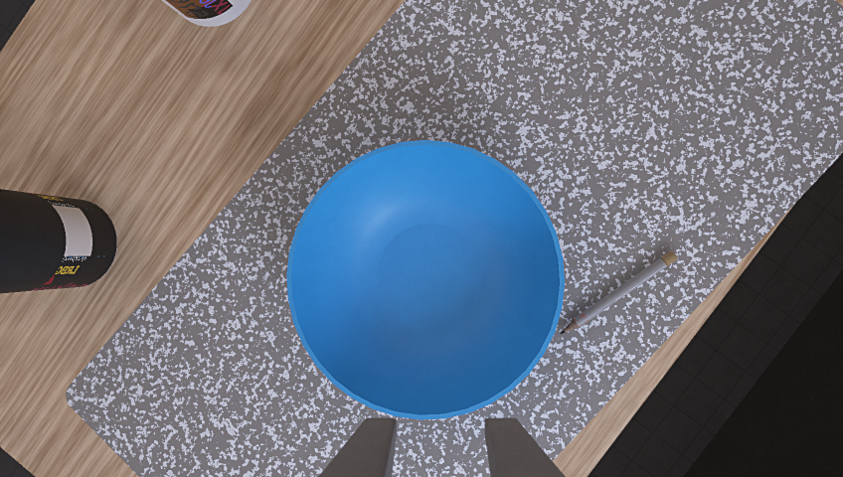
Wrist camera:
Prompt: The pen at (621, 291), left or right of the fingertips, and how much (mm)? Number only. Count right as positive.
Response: +124

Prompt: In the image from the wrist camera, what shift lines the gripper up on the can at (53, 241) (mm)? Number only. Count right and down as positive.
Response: -245, -2

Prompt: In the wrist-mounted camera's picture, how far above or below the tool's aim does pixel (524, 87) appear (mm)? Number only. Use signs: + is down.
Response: -103

